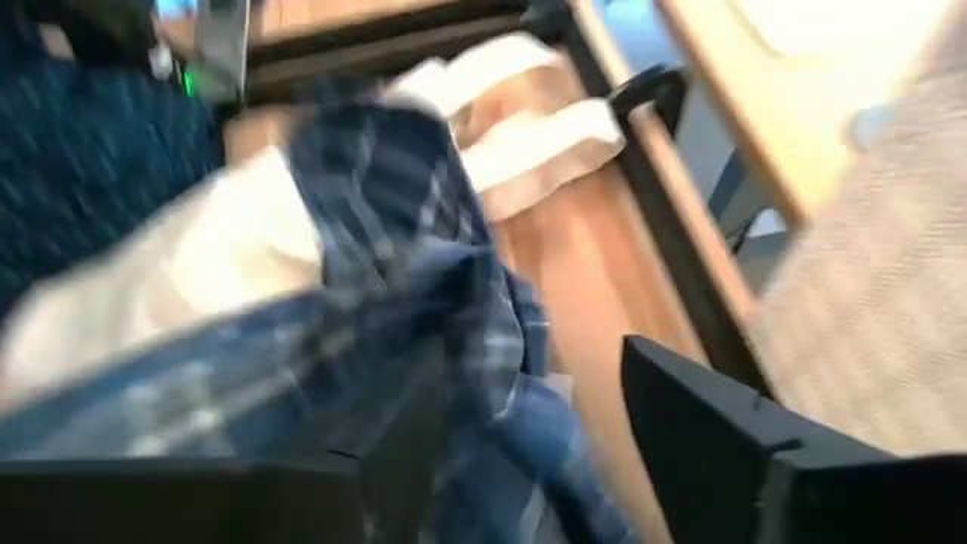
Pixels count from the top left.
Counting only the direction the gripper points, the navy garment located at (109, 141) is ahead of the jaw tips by 25 cm.
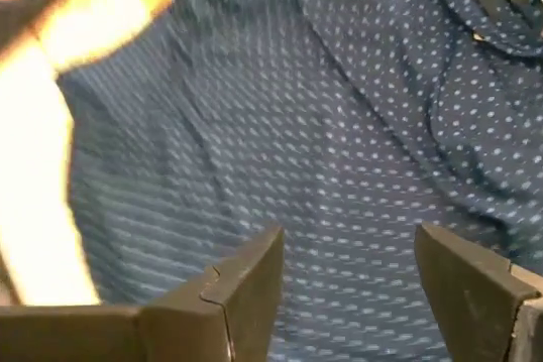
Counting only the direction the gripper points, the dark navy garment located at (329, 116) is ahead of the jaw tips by 25 cm.
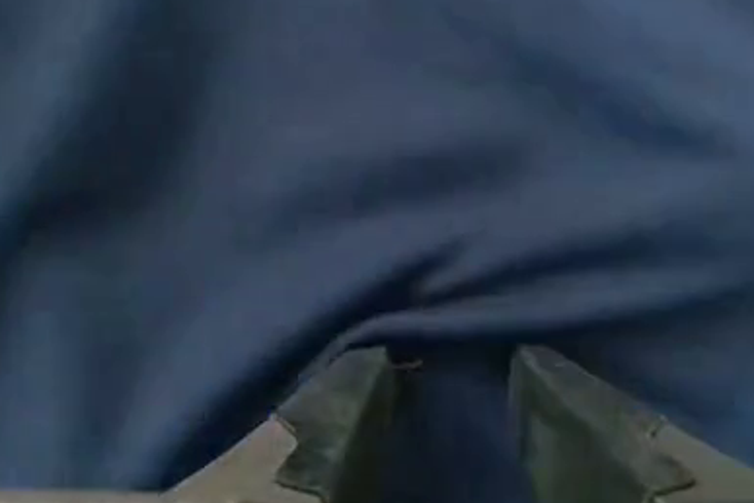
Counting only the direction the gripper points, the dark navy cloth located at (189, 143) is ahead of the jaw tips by 1 cm.
